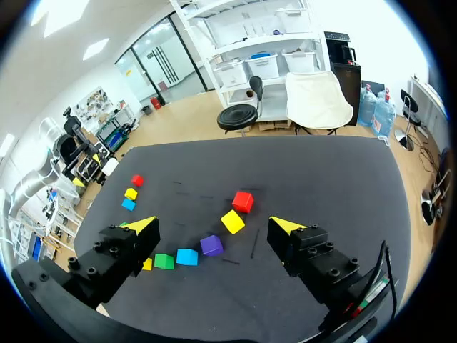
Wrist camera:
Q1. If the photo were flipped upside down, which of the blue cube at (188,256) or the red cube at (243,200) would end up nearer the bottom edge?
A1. the red cube

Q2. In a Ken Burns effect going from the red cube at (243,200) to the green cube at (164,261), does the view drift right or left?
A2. left

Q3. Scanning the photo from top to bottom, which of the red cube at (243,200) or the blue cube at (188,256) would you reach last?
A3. the blue cube

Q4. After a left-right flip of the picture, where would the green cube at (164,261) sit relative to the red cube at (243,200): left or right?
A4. right

